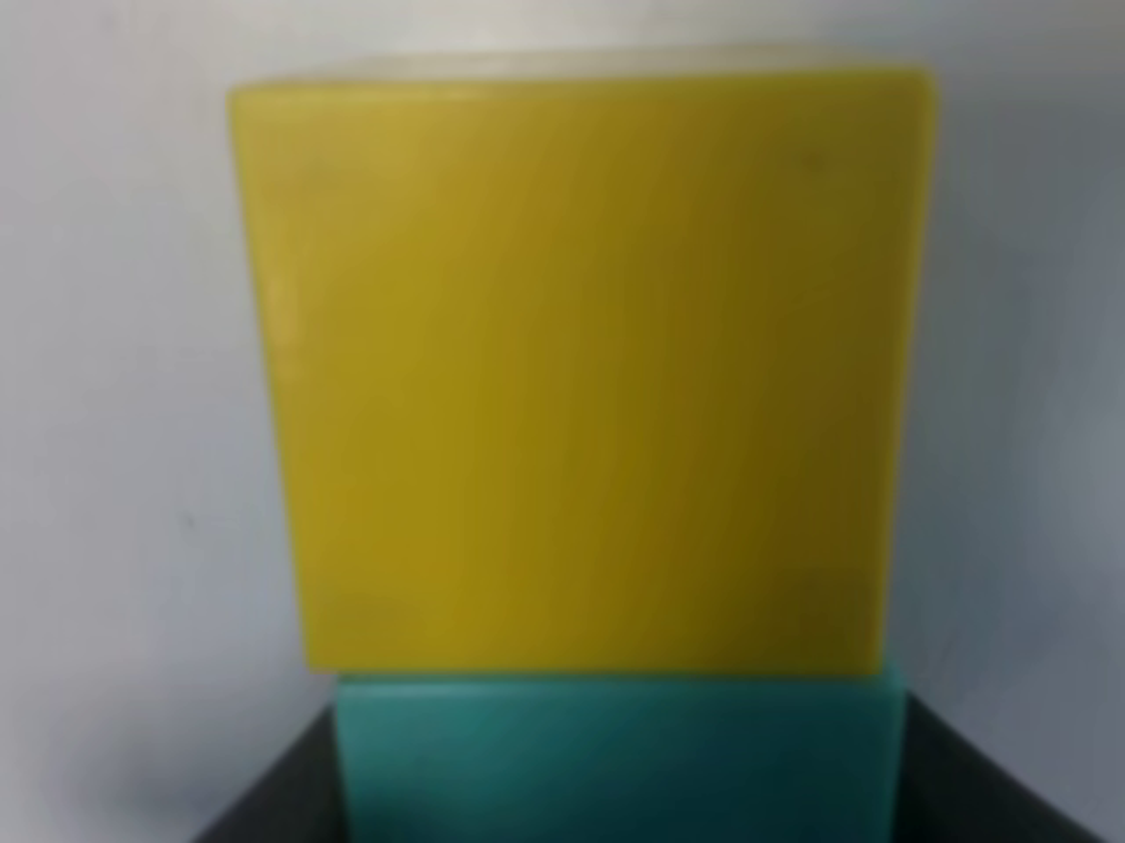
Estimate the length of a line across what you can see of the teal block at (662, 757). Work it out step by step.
Physical size ~ 4.3 cm
Opposite edges: (341, 757), (897, 757)
Size in the image = 897 - 341 = 556 px
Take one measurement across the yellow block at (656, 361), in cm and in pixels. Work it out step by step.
Physical size ~ 4.3 cm
Opposite edges: (269, 361), (904, 361)
Size in the image = 904 - 269 = 635 px
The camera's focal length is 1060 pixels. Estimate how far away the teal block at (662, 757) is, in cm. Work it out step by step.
Distance from the camera = focal length * physical size / size in the image = 1060 * 4.3 / 556 = 8.2 cm
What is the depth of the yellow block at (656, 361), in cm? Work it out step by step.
Distance from the camera = focal length * physical size / size in the image = 1060 * 4.3 / 635 = 7.2 cm
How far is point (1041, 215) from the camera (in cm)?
9.8
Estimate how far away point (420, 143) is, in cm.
6.6
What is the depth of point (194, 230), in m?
0.102
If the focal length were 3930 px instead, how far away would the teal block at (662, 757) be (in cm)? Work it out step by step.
Distance from the camera = focal length * physical size / size in the image = 3930 * 4.3 / 556 = 30.4 cm
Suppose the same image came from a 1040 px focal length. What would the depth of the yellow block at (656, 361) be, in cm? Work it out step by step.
Distance from the camera = focal length * physical size / size in the image = 1040 * 4.3 / 635 = 7.0 cm
